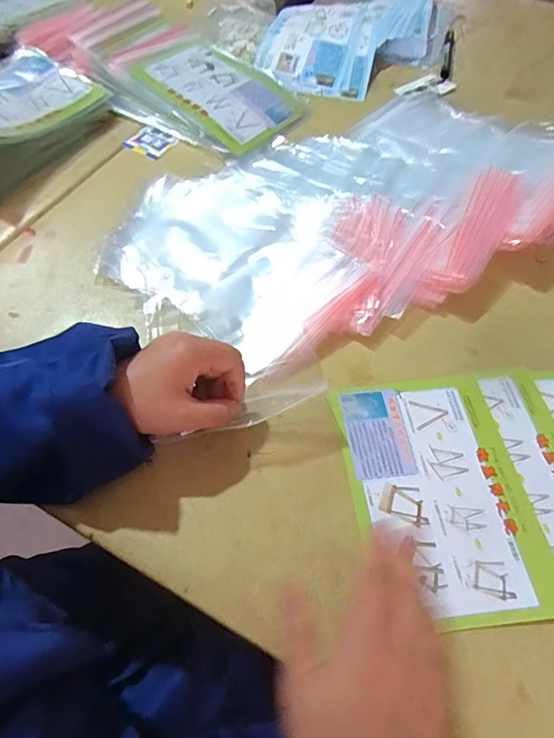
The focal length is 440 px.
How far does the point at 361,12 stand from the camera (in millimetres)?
754

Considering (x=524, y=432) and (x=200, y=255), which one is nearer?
(x=524, y=432)

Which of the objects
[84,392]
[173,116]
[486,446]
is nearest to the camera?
[84,392]

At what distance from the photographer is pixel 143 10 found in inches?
26.26

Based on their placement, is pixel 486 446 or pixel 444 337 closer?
pixel 486 446

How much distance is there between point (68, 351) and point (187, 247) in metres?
0.202

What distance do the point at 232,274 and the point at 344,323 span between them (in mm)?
130

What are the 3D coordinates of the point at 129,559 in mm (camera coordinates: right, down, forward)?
(-116, 149, 326)

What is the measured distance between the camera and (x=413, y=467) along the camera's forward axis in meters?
0.386

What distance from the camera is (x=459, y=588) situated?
0.337 m

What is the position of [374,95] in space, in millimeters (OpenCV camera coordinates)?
(140, -403, 694)

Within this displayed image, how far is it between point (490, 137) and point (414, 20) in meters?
0.315

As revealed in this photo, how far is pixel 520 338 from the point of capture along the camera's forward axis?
0.471 metres

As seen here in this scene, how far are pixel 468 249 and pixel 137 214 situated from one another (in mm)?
365

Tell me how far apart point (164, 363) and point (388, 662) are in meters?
0.241

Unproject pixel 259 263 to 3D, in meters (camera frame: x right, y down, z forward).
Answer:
(-0.021, -0.111, 0.480)

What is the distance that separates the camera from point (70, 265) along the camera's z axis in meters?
0.472

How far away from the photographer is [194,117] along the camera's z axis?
23.65 inches

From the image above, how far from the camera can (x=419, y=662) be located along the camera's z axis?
25.9cm

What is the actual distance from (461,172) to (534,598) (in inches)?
18.11

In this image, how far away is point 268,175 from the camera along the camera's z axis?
1.852 feet

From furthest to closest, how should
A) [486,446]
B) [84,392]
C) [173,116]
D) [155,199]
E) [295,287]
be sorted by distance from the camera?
[173,116]
[155,199]
[295,287]
[486,446]
[84,392]
